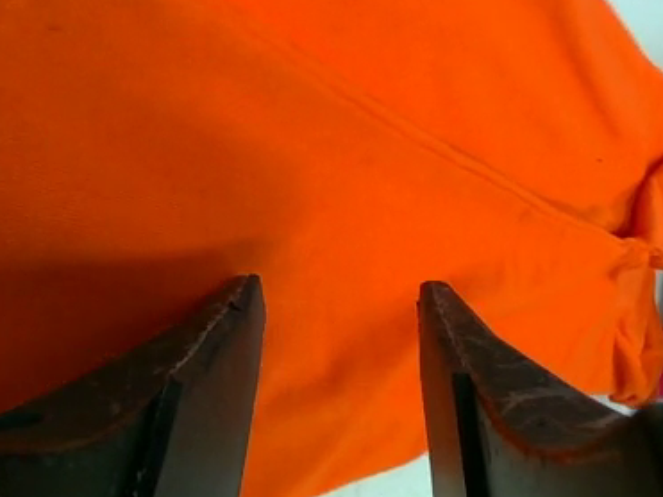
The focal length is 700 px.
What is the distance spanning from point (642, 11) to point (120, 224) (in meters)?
0.354

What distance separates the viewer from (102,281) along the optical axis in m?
0.127

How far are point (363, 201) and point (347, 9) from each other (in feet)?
0.159

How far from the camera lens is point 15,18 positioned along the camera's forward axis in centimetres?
9.9

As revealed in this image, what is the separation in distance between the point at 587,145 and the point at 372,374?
185 millimetres

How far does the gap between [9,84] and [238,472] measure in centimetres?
7.3

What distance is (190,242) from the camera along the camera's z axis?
0.140 m

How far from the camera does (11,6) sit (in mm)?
98

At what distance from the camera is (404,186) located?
199mm

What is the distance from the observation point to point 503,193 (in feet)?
0.829

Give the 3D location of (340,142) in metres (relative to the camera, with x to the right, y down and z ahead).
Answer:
(0.002, -0.026, 0.168)

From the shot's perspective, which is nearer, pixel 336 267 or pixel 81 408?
pixel 81 408

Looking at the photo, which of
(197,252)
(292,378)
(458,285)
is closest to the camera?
(197,252)

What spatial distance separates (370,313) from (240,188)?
2.74 inches

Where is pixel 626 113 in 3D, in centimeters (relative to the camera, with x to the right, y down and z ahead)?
(15.3, -7.0, 35.4)

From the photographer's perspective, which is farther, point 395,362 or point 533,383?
point 395,362

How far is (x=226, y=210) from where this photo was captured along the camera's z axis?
144mm

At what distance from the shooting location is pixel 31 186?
0.358 feet

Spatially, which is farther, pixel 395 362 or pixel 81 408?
pixel 395 362

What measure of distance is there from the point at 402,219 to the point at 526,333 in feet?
0.447

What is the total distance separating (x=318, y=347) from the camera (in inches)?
7.23

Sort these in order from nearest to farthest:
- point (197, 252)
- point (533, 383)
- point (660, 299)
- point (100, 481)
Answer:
1. point (100, 481)
2. point (533, 383)
3. point (197, 252)
4. point (660, 299)

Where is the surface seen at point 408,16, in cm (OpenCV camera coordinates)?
(2.1, -6.2, 18.6)
